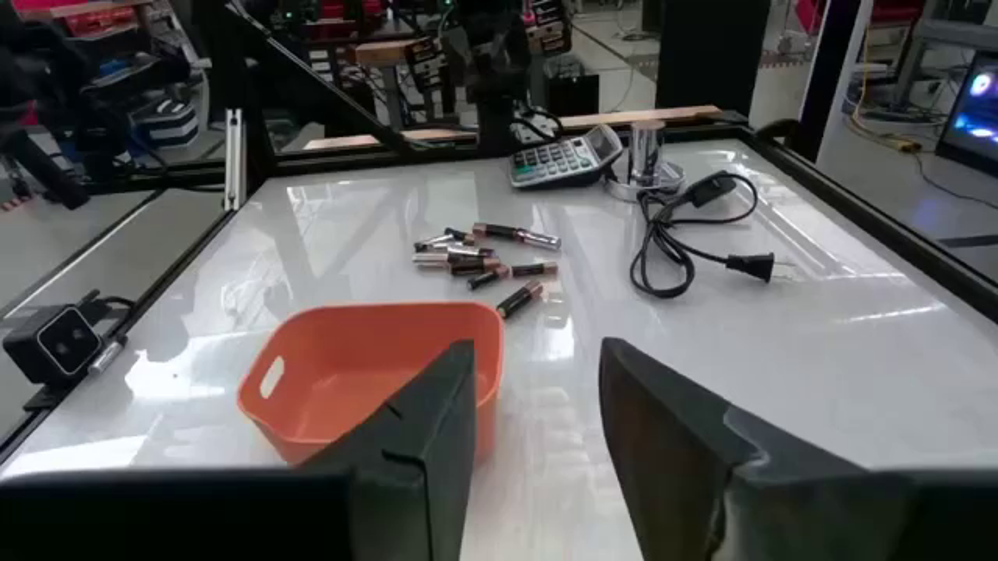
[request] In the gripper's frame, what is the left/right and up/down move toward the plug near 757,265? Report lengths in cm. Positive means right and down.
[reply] [20.9, 8.3]
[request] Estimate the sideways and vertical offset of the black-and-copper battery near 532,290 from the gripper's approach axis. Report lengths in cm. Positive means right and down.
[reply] [1.9, 10.6]
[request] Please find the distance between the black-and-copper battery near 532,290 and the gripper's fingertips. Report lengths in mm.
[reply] 330
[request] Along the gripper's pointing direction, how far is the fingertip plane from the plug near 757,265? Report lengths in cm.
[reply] 31.2
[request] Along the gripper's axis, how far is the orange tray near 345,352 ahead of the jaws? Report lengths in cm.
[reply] 23.1
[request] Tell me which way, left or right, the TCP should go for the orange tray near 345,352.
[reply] left
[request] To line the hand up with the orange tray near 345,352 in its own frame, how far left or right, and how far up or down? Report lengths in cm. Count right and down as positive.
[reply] [-12.1, 12.3]
